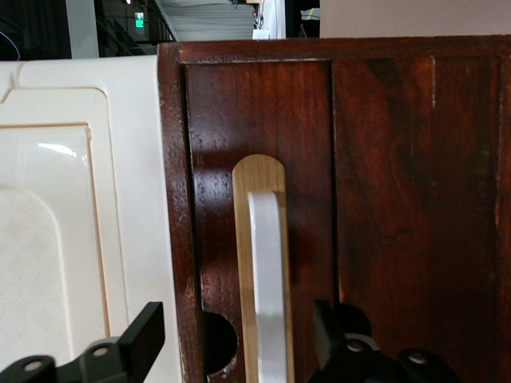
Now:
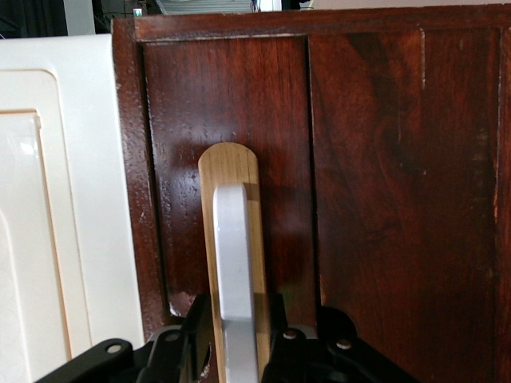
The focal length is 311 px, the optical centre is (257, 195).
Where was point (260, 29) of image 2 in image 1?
[289, 54]
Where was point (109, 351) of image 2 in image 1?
on the gripper
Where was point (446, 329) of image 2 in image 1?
[452, 325]
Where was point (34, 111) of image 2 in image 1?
[86, 124]
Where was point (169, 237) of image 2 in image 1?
[203, 239]
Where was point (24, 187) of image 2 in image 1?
[73, 193]
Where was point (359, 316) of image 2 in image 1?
[373, 313]
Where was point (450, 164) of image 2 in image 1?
[457, 176]
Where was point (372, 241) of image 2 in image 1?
[386, 244]
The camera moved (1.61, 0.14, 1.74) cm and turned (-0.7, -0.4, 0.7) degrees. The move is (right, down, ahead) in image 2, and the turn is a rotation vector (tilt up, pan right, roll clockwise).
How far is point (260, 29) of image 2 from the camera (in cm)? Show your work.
In image 1: (289, 54)
Lens distortion: small
With the camera's turn undone = (289, 54) rotated by (0.7, 0.4, -0.7) degrees = (290, 49)
Shift in x = 290 - 260 = 30 px
Pixels from centre = 290 - 257 = 33 px
Depth = (focal length * move right - pixels from centre * move ahead) / shift = (311 * 1.61 - 33 * 1.74) / 30 = (500.71 - 57.42) / 30 = 443.29 / 30 = 14.8 cm
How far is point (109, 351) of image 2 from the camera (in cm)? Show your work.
In image 1: it moves with the camera, so can't triangulate
Depth ~ 10.4 cm
